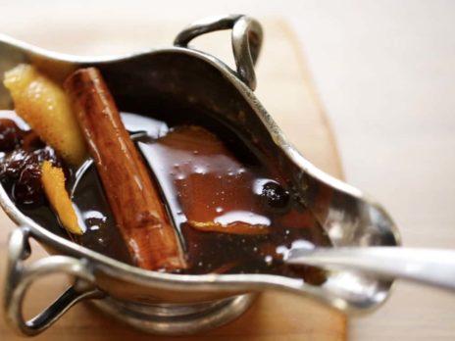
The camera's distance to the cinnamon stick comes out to 36 cm.
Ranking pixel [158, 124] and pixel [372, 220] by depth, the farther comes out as pixel [158, 124].
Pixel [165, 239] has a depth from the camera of 34 cm.
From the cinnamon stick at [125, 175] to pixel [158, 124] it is 4 cm.
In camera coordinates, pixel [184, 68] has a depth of 38 cm.
